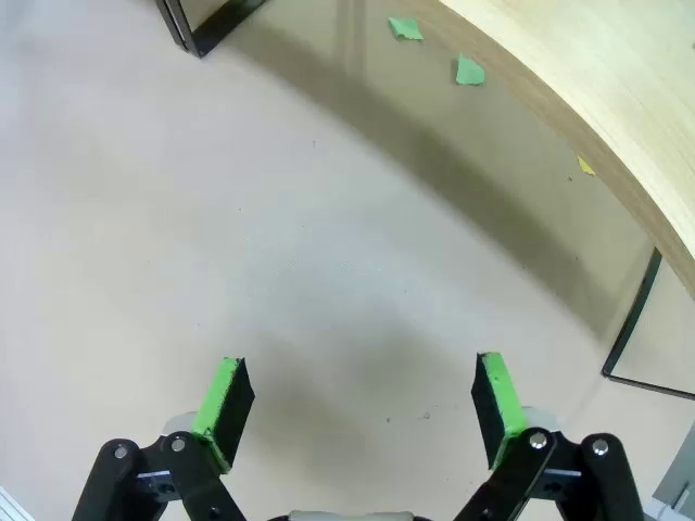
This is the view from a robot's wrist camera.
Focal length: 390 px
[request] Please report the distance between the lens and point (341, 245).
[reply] I'd say 0.25 m.
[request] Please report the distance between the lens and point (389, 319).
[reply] I'd say 0.25 m.
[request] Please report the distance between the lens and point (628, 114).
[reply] I'd say 0.10 m.
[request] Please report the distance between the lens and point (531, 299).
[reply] I'd say 0.26 m.
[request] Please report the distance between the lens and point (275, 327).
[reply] I'd say 0.24 m.
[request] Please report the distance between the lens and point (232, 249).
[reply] I'd say 0.24 m.
